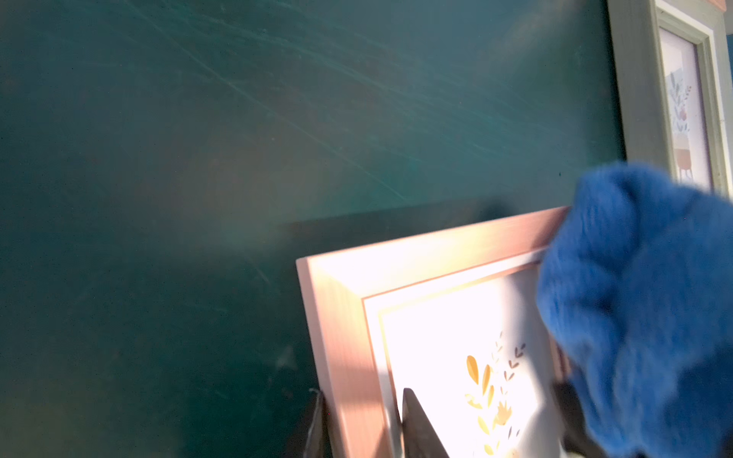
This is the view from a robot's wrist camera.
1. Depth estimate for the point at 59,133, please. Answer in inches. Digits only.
2.9
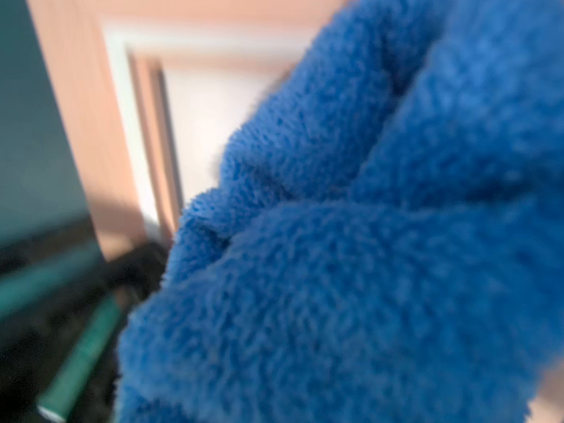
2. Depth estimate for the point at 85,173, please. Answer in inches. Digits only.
3.8
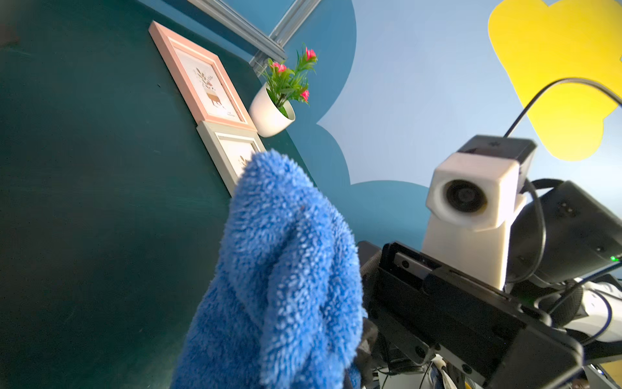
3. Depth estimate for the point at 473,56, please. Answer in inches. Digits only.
18.6
